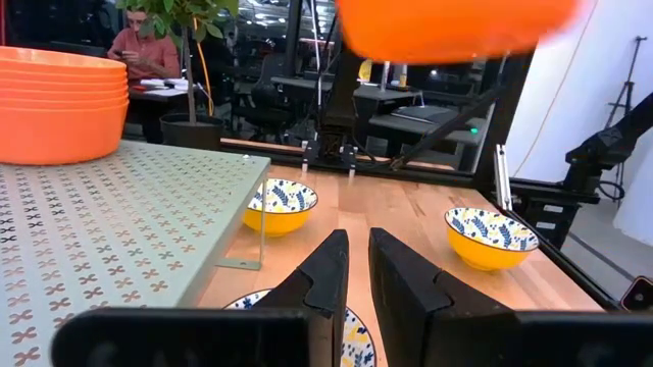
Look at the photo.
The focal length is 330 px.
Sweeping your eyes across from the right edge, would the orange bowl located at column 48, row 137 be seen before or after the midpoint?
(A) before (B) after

(B) after

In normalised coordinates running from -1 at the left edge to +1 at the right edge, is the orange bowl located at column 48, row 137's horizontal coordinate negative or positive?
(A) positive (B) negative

(B) negative

